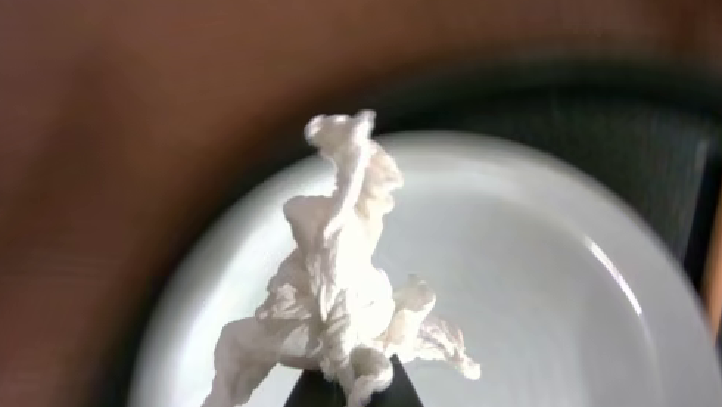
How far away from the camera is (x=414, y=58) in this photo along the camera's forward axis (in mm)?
180

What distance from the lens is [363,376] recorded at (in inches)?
2.95

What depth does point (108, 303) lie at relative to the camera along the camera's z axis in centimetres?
17.6

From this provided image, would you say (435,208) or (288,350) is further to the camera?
(435,208)

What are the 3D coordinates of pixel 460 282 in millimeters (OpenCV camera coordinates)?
(36, 28, 174)

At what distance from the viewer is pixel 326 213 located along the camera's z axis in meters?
0.102

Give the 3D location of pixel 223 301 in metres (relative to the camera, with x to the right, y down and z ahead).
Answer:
(-0.049, 0.035, 0.170)

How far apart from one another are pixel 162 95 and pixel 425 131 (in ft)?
0.326

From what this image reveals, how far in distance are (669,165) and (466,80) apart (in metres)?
0.082

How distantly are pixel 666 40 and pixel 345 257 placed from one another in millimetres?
164

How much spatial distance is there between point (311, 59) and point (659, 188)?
0.138 metres

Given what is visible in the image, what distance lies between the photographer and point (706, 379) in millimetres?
173

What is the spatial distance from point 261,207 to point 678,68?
0.545ft

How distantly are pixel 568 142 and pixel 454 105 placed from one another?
0.045 m

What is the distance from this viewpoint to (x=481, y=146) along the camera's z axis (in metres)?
0.173

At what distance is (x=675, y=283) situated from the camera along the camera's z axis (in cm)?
17.4

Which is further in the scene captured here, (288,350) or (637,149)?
(637,149)

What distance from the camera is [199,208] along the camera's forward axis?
0.178 meters

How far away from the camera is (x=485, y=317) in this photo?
17.4 cm

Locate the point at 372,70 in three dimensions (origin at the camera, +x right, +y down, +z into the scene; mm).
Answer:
(4, -50, 179)

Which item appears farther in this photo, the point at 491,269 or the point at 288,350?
the point at 491,269
